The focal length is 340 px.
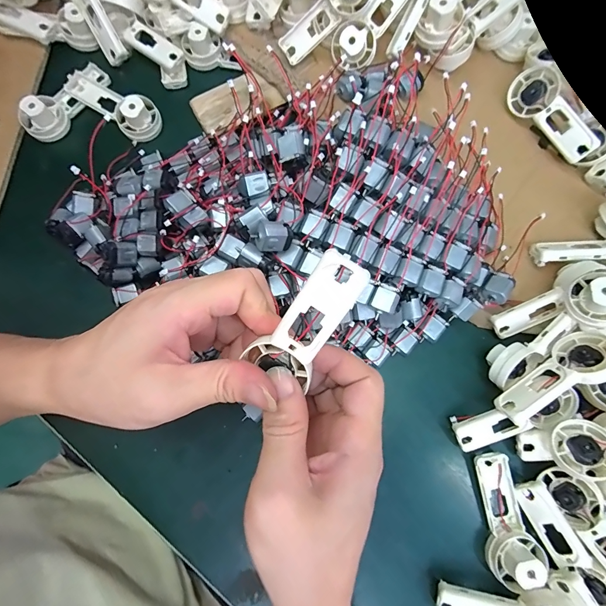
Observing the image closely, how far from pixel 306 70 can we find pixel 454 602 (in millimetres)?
458

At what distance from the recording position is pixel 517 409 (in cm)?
24.8

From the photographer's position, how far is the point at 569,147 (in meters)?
0.299

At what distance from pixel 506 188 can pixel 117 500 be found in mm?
503

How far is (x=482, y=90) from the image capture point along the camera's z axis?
0.326 meters

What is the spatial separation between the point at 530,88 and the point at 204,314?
353mm

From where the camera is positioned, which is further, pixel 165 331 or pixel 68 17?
pixel 68 17

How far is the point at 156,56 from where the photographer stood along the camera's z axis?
0.341 meters

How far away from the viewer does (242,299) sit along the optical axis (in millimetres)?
175

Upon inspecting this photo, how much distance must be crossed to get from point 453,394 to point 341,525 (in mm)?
179

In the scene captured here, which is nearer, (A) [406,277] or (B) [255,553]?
(B) [255,553]

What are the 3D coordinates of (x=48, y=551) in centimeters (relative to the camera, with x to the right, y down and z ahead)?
(-20.5, 20.0, 27.9)

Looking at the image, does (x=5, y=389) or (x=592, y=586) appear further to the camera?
(x=592, y=586)

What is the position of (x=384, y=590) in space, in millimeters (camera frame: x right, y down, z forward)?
(62, 220, 261)

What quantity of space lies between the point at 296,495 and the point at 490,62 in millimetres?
410

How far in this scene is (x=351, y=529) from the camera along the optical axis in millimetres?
157

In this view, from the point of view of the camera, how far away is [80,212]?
297 mm

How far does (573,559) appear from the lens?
0.242 metres

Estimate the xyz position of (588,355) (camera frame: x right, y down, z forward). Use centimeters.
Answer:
(21.2, 3.9, 25.2)

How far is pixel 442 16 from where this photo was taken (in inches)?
11.14

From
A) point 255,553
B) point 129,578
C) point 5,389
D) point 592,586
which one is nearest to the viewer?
point 255,553

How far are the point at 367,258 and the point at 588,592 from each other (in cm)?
27.8

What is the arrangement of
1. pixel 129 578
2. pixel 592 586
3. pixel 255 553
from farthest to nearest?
pixel 129 578 → pixel 592 586 → pixel 255 553
